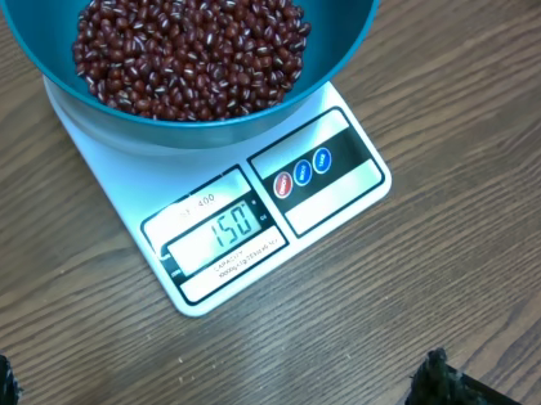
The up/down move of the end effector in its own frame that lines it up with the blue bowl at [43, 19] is 3.0 inches up.
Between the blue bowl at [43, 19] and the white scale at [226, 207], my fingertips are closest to the white scale.
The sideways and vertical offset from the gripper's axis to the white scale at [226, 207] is 0.1 inches right and 0.8 inches down.
